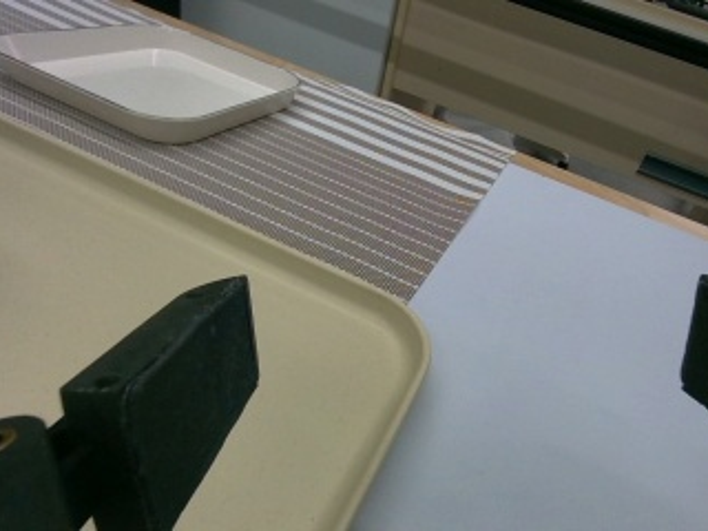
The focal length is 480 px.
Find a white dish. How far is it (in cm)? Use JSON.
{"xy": [160, 82], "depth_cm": 34.6}
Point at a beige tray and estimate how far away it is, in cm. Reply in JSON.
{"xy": [85, 246], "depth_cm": 19.6}
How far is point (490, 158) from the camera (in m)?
0.40
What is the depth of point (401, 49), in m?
1.42
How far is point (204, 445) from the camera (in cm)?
7.0
